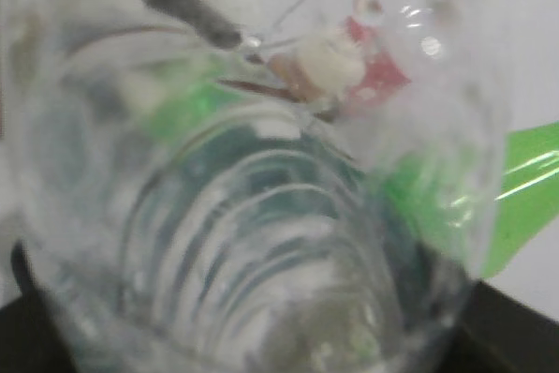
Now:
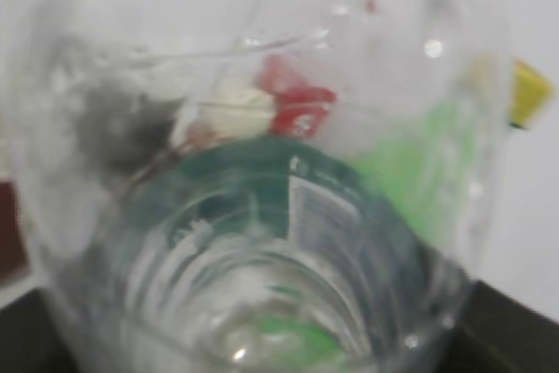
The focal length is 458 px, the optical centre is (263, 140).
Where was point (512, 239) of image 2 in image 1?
[520, 292]
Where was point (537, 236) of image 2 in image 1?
[546, 300]
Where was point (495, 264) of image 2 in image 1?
hidden
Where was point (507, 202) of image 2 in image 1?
[532, 258]
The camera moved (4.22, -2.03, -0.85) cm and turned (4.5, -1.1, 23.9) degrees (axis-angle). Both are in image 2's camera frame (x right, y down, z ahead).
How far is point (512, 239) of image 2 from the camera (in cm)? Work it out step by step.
Same point in image 1: (520, 292)
Lens distortion: small
Without the rotation = (520, 292) rotated by (-4.5, 1.1, -23.9) degrees = (585, 210)
Parallax in x = 585 - 512 = 73 px
Pixels from centre = 585 - 263 = 322 px
Depth = (focal length * move right - pixels from centre * move ahead) / parallax = (458 * 4.22 - 322 * (-0.85)) / 73 = (1932.76 - (-273.7)) / 73 = 2206.46 / 73 = 30.2 cm
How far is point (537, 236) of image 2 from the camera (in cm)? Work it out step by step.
Same point in image 1: (546, 300)
Lens distortion: small
Without the rotation = (546, 300) rotated by (-4.5, 1.1, -23.9) degrees = (614, 206)
Parallax in x = 614 - 537 = 77 px
Pixels from centre = 614 - 263 = 351 px
Depth = (focal length * move right - pixels from centre * move ahead) / parallax = (458 * 4.22 - 351 * (-0.85)) / 77 = (1932.76 - (-298.35)) / 77 = 2231.11 / 77 = 29.0 cm
